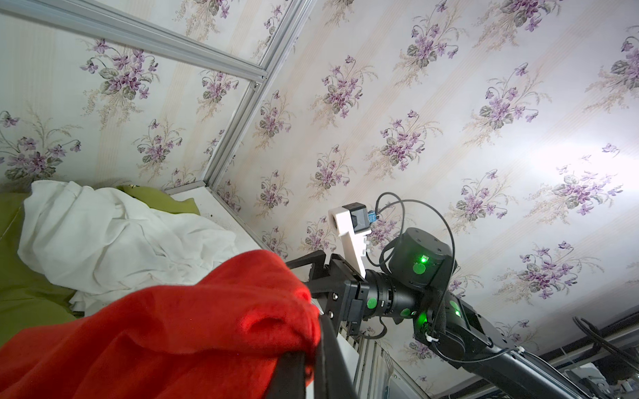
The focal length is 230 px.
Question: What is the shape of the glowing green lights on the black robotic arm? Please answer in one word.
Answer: Round

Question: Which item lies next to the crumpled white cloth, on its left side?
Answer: A green cloth

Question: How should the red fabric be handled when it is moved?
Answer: Grip it gently by a fold and lift it slowly so that it does not snag or drag.

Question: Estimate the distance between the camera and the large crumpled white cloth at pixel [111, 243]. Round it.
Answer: 15 inches.

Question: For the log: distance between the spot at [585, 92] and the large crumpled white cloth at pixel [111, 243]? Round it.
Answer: 37 inches.

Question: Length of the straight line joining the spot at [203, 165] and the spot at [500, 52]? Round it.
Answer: 33 inches.

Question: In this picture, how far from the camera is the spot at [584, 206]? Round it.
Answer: 21 inches.

